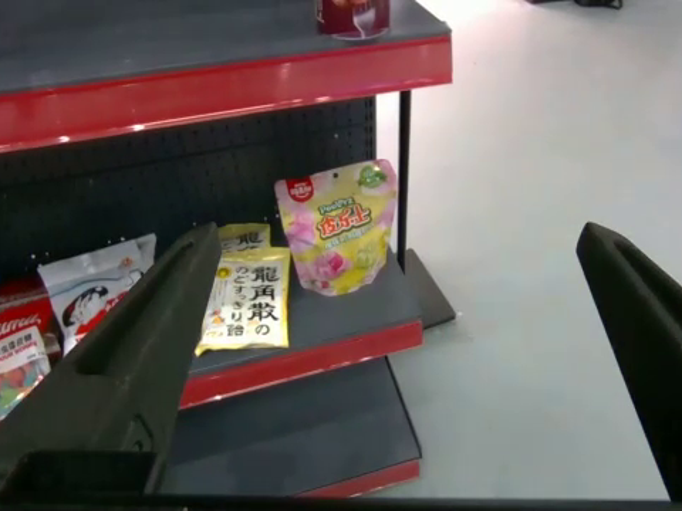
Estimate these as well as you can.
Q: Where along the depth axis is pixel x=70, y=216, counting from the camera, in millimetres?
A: 796 millimetres
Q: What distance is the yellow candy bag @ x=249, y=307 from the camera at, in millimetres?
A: 717 millimetres
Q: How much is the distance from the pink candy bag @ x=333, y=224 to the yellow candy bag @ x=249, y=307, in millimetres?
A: 180 millimetres
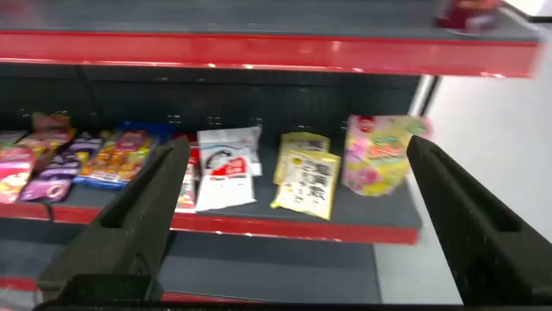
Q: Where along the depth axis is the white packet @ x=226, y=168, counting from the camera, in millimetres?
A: 711 millimetres
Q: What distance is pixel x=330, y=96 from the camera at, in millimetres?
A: 780 millimetres
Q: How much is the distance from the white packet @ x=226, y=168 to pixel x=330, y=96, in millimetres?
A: 341 millimetres
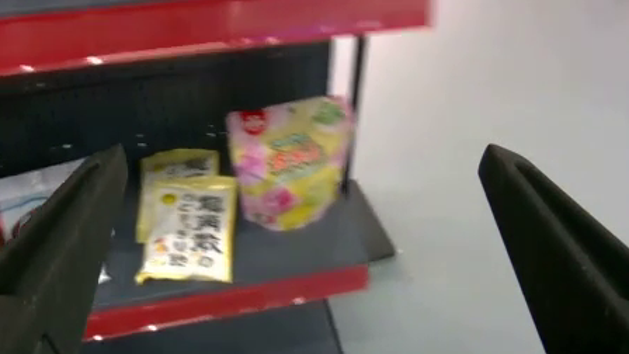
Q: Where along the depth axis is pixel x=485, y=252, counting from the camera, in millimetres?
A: 1458 millimetres
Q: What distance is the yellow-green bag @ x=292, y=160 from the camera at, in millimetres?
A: 655 millimetres
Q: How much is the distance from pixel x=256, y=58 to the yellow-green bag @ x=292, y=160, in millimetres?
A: 220 millimetres
